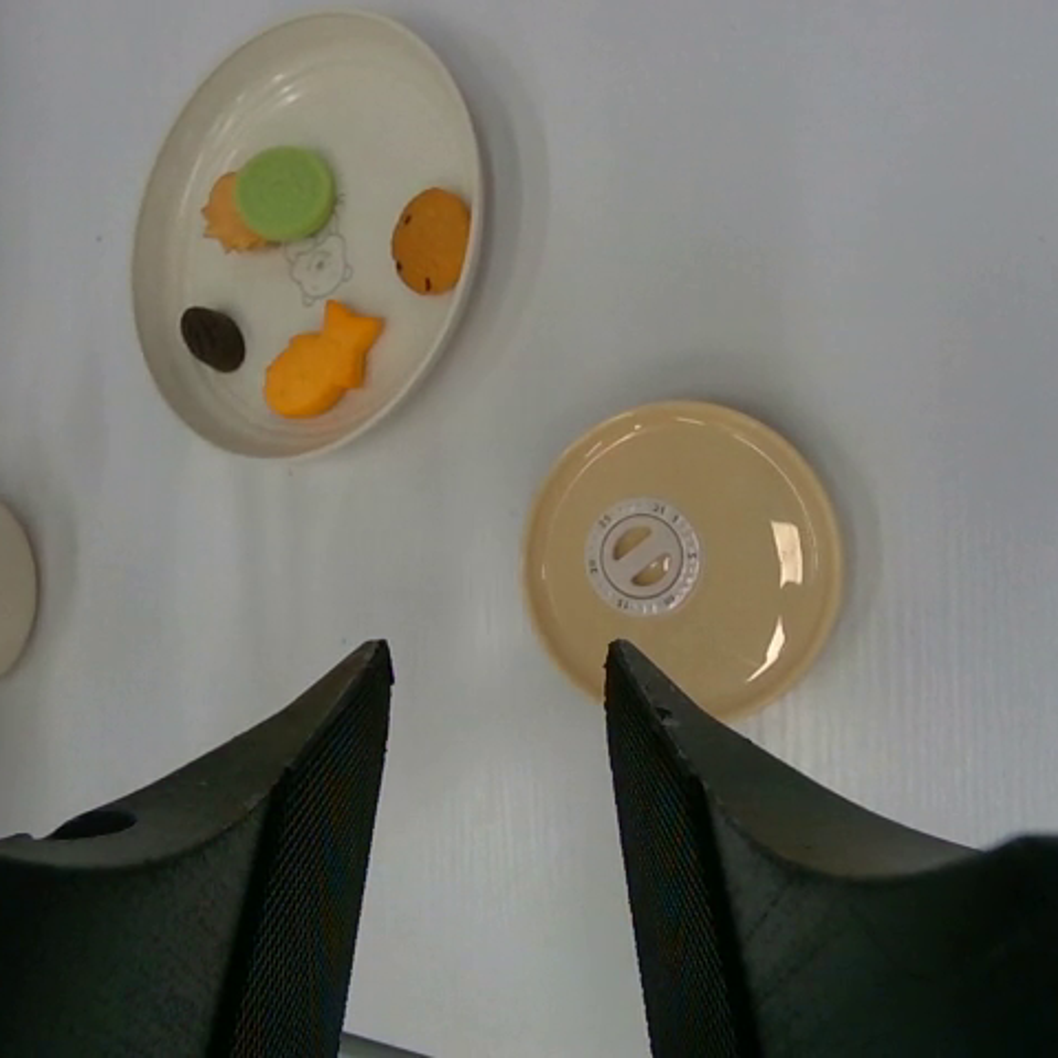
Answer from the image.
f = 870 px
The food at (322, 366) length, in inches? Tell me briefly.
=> From one end to the other, the food at (322, 366) is roughly 2.4 in.
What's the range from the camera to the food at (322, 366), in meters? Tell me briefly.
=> The estimated depth of the food at (322, 366) from the camera is 0.374 m.
